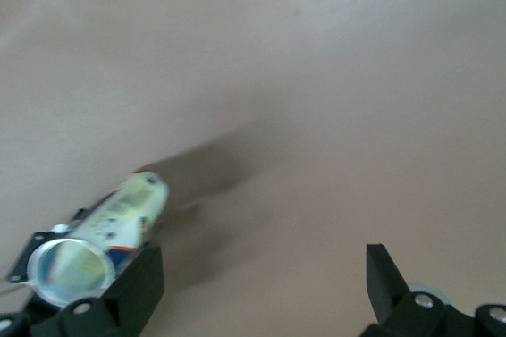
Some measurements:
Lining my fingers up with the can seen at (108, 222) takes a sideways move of 182 mm left.
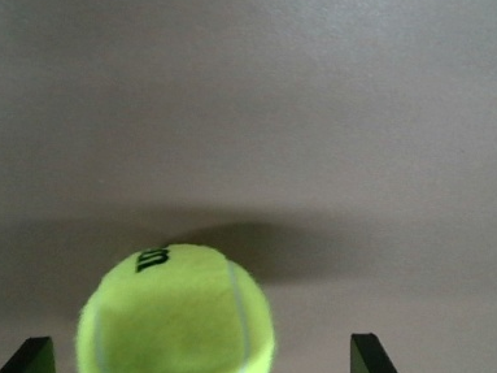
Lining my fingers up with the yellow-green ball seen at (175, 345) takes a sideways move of 8 mm left.
